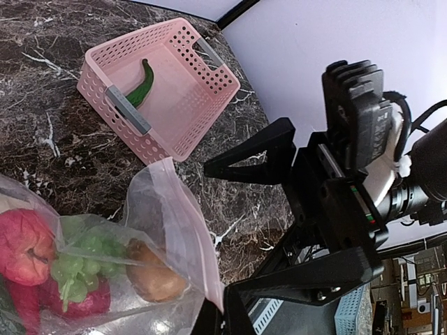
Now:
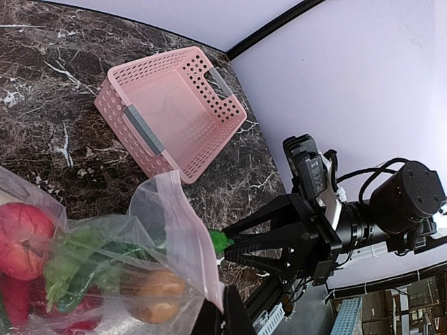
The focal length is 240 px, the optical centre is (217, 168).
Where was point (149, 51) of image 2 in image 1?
[133, 28]
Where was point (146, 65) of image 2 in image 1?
[128, 42]
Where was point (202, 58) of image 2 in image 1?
[189, 29]
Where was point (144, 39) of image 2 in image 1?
[126, 16]
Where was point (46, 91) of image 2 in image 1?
[26, 83]
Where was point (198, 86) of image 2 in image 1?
[187, 59]
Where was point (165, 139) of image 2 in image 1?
[155, 116]
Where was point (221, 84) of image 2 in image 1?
[210, 54]
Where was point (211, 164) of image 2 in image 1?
[205, 137]
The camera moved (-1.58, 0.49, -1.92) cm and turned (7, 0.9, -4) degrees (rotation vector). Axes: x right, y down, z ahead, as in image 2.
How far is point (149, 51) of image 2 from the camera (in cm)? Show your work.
In image 1: (133, 28)
Lens distortion: too large to triangulate
Depth by eye ~ 50.4 cm
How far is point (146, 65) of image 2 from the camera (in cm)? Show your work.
In image 1: (128, 42)
Lens distortion: too large to triangulate
Depth by eye ~ 38.6 cm
